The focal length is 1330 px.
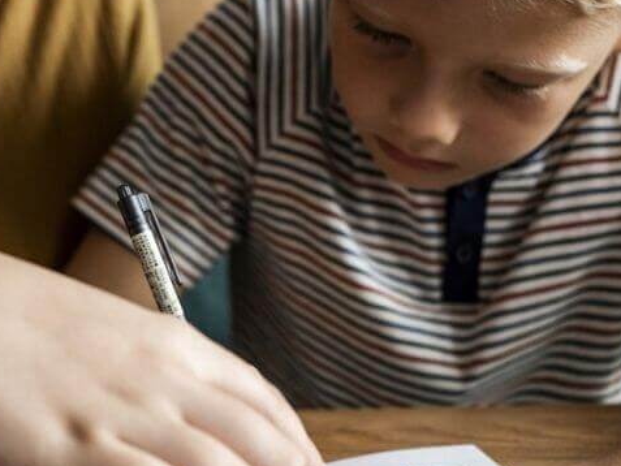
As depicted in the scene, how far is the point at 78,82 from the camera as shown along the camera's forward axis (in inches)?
43.9

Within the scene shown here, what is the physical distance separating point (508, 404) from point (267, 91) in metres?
0.33

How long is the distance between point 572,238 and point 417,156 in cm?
19

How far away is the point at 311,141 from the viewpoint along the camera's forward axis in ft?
3.43

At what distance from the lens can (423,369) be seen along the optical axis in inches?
41.8

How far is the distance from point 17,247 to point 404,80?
38cm

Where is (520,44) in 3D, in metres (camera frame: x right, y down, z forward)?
(0.12, -0.11, 0.81)

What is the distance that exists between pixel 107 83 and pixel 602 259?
430 mm

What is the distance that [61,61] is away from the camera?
1.11 m

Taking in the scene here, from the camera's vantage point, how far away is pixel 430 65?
0.83 metres

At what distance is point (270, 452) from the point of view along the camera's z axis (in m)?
0.50

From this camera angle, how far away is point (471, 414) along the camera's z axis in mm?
891

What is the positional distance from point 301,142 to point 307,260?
0.09 m

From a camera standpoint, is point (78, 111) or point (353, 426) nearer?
point (353, 426)

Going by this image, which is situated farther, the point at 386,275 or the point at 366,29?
the point at 386,275

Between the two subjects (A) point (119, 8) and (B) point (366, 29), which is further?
(A) point (119, 8)

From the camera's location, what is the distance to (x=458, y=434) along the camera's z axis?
86 centimetres

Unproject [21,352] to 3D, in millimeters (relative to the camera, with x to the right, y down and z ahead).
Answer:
(-105, 43, 478)

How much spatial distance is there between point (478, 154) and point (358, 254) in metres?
0.17

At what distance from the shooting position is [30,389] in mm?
474

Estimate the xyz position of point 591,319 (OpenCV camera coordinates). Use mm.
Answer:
(221, 69, 1084)
